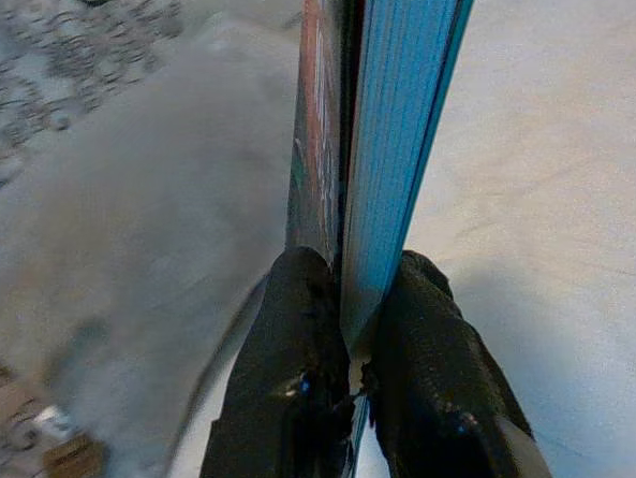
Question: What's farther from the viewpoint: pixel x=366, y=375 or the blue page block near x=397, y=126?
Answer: pixel x=366, y=375

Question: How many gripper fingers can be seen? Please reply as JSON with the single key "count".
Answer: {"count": 2}

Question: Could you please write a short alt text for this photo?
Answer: A black gripper holds a book with blue page edges upright above a pale surface.

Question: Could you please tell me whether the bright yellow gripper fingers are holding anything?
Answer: The gripper fingers are actually black rather than bright yellow, and they are holding a book.

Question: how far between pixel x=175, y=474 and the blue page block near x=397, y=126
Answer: 0.390 metres

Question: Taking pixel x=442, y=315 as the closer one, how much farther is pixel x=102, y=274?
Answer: 0.260 metres

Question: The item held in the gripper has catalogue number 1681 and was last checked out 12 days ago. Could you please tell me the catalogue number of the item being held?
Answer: The catalogue number of the held item is 1681.

